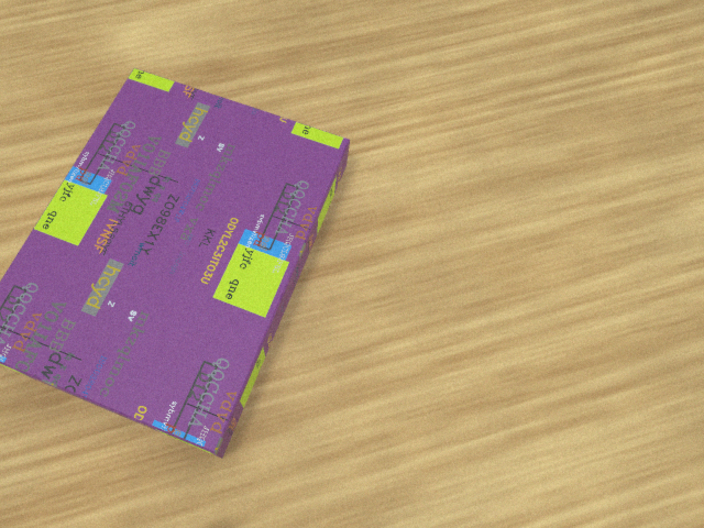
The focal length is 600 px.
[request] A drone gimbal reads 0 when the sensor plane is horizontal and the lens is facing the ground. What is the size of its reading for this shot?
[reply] 23 deg
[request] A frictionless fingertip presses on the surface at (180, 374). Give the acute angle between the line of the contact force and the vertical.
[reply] 0 deg
